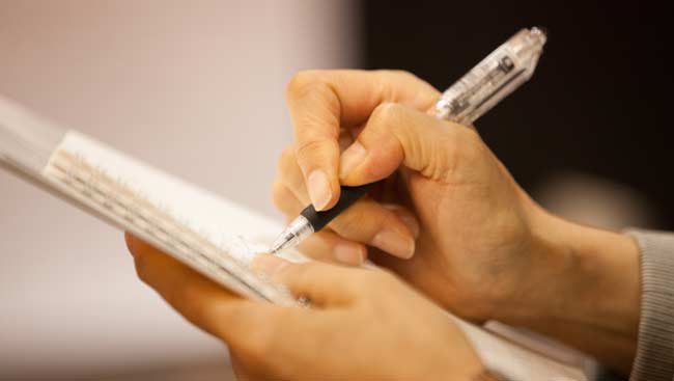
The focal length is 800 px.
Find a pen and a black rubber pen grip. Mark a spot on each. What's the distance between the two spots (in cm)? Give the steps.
Pen: pixel (448, 108), depth ≈ 32.1 cm
Black rubber pen grip: pixel (338, 208), depth ≈ 29.5 cm
Gap across the image ≈ 5.9 cm
Depth gap = 32.1 − 29.5 = 2.6 cm
Distance = √(gap across the image² + depth gap²) = √(5.9² + 2.6²) = 6.4 cm
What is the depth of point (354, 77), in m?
0.335
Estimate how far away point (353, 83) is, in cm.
33.3
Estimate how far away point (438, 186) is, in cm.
31.3
